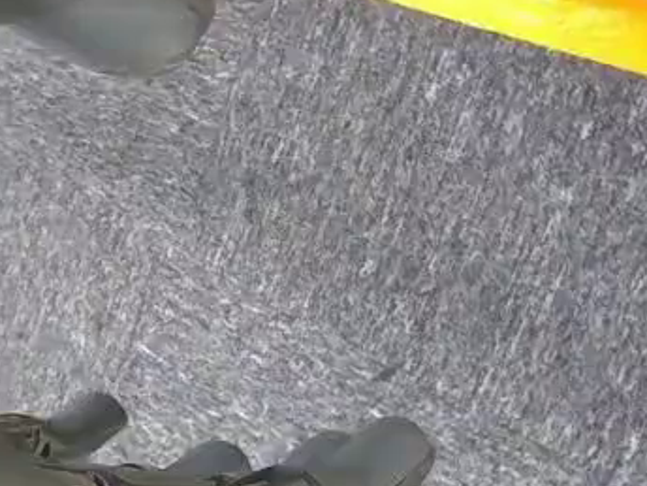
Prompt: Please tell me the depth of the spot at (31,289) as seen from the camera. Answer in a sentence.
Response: Along the camera's viewing axis, the spot at (31,289) is 99 cm out.

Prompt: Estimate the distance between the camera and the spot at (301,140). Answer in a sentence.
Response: From the viewpoint of this photo, the spot at (301,140) is 81 cm away.

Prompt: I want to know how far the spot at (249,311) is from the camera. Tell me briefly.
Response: The spot at (249,311) sits 84 cm from the camera.

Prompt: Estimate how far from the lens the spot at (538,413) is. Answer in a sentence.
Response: The camera is separated from the spot at (538,413) by 70 cm.

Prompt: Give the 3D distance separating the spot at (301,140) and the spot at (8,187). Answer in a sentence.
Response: The distance separating the spot at (301,140) and the spot at (8,187) is roughly 44 cm.

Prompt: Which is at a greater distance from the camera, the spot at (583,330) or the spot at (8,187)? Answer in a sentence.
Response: Of the two, the spot at (583,330) and the spot at (8,187), the farther is the spot at (8,187).

